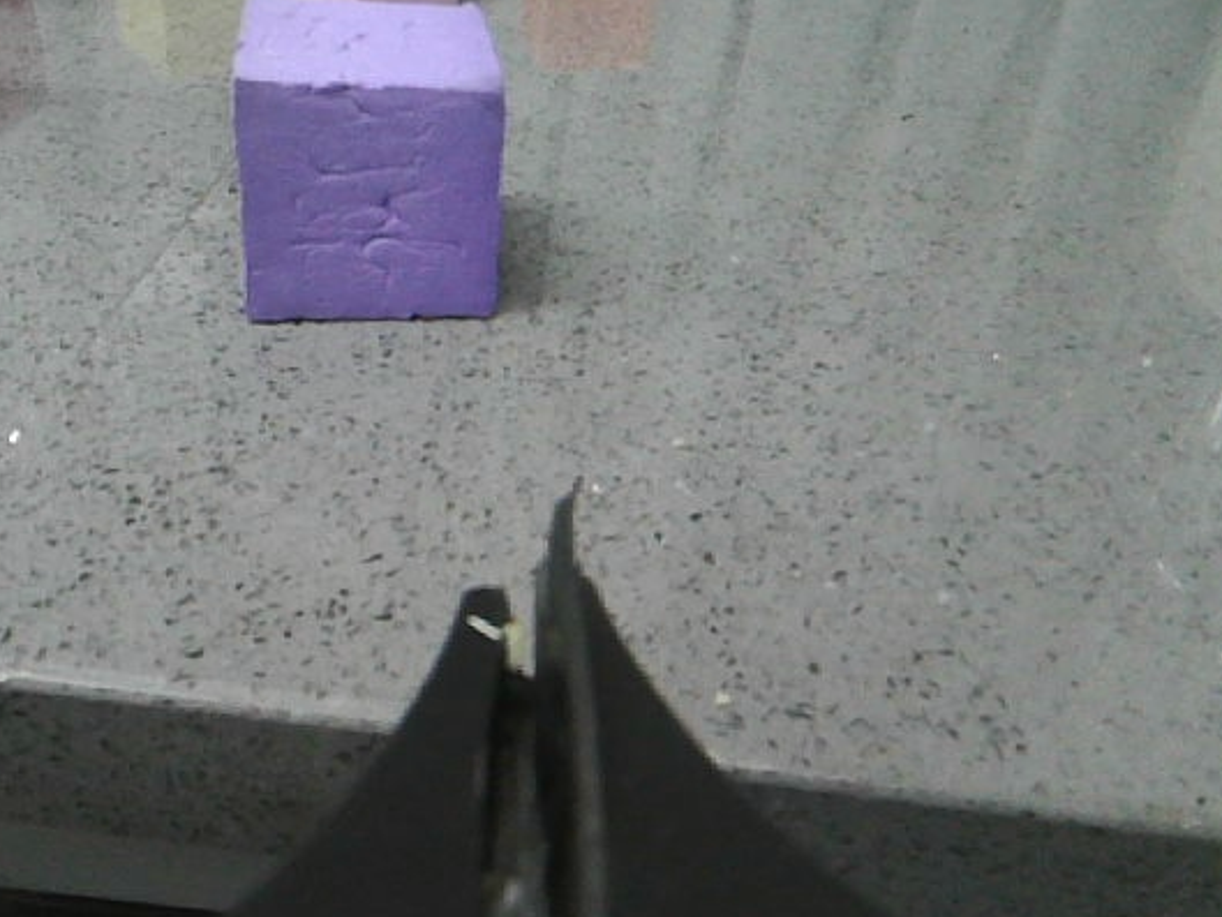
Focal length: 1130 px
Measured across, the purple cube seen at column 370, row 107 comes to 5.7 centimetres.
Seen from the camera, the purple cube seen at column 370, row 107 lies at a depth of 24.4 centimetres.
